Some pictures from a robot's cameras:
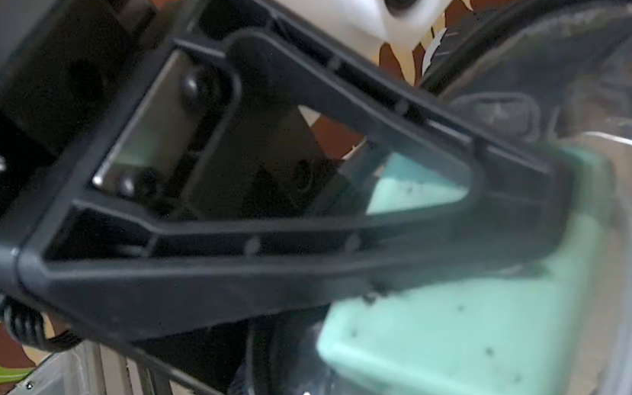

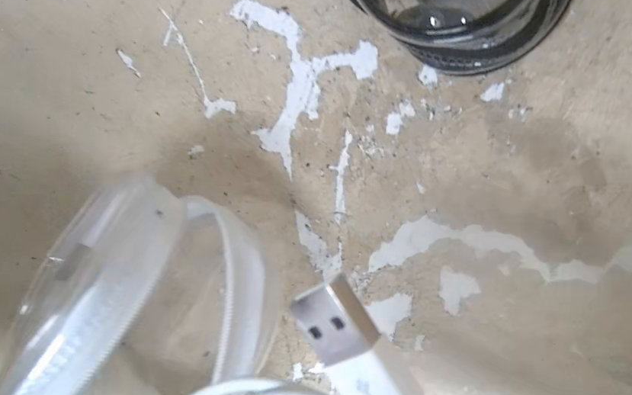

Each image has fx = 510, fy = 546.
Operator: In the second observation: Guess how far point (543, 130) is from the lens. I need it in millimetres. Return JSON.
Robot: {"result_mm": 179}
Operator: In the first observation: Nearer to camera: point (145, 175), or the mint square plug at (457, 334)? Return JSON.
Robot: {"result": "mint square plug at (457, 334)"}
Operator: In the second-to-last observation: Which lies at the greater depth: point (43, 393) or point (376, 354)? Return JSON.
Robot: {"result": "point (43, 393)"}
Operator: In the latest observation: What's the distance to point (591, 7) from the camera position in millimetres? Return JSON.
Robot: {"result_mm": 178}
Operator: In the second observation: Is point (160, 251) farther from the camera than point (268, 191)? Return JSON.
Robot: {"result": false}
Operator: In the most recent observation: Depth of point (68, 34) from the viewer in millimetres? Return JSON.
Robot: {"result_mm": 284}
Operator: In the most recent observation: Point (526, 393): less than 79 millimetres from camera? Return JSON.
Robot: {"result": false}
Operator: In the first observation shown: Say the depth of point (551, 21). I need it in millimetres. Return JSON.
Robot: {"result_mm": 98}
